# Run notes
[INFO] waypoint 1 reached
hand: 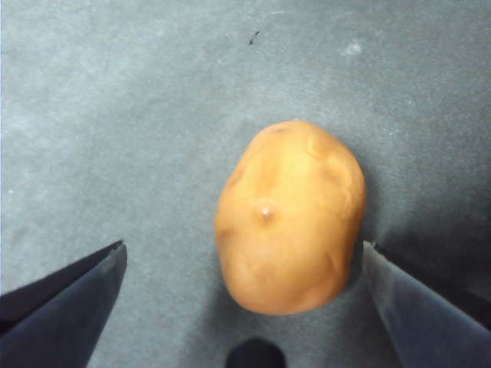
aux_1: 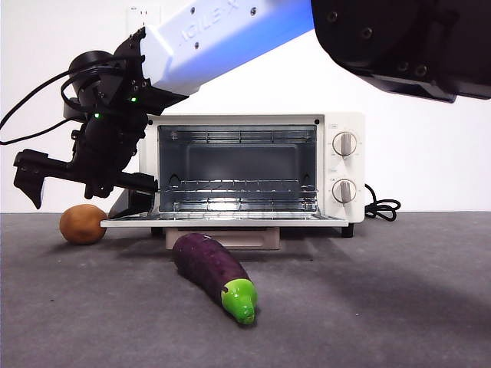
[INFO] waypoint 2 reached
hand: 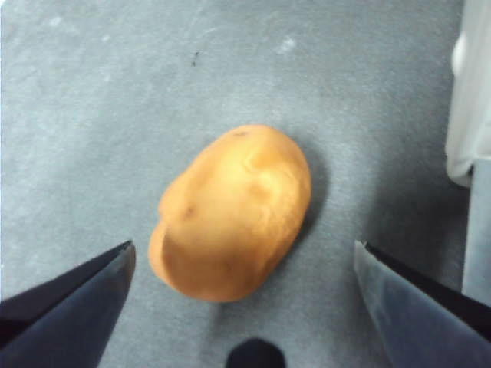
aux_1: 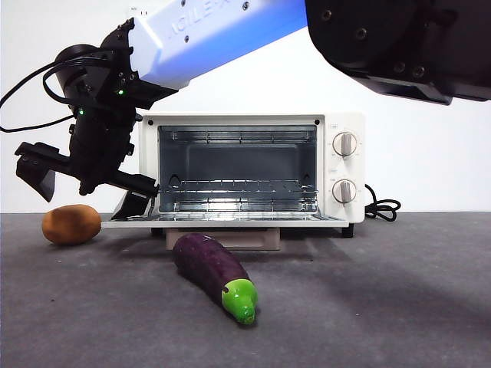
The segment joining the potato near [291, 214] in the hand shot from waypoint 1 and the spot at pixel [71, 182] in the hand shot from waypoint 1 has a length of 6.4 inches.
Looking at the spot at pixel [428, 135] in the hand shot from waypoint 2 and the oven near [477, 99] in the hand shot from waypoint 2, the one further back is the spot at pixel [428, 135] in the hand shot from waypoint 2.
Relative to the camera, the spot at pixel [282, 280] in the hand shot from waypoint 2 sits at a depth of 6.7 inches.
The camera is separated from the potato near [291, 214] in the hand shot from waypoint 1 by 4.9 inches.
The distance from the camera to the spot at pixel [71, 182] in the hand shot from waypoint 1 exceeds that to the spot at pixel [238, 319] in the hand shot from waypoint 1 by 2.4 inches.
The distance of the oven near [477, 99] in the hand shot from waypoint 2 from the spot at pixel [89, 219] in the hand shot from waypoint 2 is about 8.6 inches.
